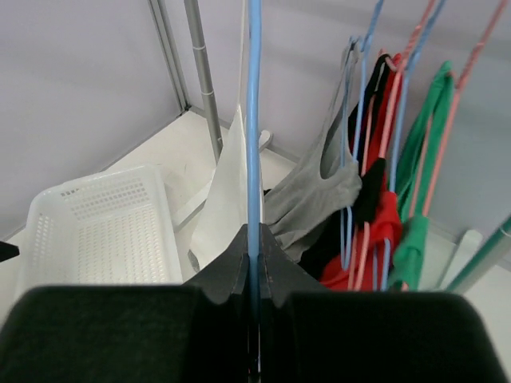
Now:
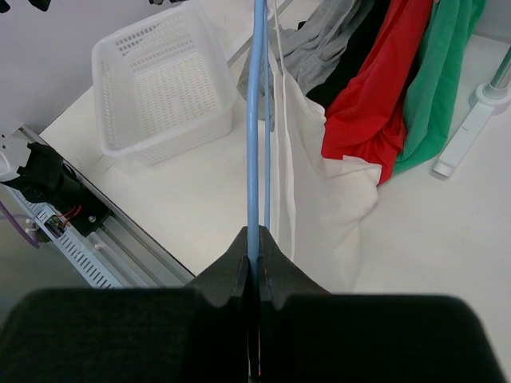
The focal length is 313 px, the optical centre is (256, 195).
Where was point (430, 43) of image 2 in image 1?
hidden
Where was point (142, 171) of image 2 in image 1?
hidden
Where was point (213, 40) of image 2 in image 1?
[165, 214]
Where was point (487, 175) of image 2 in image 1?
out of view
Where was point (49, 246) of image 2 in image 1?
out of view
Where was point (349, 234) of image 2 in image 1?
out of view
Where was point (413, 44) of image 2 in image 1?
hidden
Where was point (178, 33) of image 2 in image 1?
[132, 187]
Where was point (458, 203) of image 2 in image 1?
out of view
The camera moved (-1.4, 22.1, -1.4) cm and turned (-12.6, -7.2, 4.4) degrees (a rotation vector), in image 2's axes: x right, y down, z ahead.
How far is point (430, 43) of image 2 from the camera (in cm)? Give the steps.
Same point in image 1: hidden, so can't triangulate
Estimated depth ≈ 35.9 cm
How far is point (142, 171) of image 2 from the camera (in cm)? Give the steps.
Same point in image 1: hidden, so can't triangulate
Estimated depth ≈ 63.9 cm
